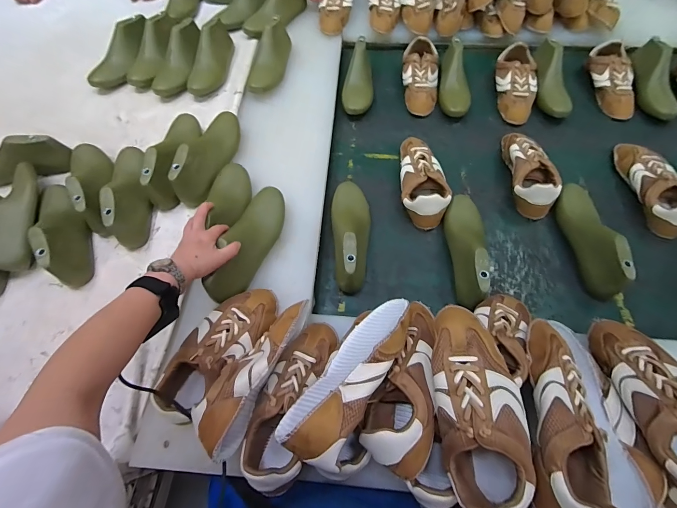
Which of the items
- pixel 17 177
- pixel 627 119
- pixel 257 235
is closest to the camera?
pixel 257 235

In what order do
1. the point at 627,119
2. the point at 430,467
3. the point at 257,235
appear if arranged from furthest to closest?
the point at 627,119, the point at 257,235, the point at 430,467

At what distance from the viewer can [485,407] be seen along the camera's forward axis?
36.4 centimetres

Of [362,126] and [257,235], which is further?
[362,126]

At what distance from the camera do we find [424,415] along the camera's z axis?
384 mm

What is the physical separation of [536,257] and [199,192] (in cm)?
70.7

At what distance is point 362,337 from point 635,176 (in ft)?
2.322

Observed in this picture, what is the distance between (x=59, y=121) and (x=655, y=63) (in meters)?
1.512

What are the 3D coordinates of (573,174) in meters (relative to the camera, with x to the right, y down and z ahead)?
(0.540, -0.184, 0.718)

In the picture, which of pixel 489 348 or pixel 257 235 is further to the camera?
pixel 257 235

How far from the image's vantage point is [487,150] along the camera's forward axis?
0.757m

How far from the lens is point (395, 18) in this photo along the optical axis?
89.9 centimetres

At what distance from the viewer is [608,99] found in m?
0.799

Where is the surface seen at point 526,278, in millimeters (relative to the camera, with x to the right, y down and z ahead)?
(374, 49, 622)

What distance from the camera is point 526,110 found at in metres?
0.783

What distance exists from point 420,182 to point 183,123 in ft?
1.817

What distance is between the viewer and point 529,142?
2.305ft

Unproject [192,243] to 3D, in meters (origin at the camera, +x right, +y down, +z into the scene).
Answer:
(-0.230, -0.017, 0.493)

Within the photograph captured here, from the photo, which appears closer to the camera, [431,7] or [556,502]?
[556,502]

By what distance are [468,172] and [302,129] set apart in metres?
0.405

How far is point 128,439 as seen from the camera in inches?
18.61

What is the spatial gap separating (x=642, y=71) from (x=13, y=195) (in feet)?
4.917

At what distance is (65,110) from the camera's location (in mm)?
796
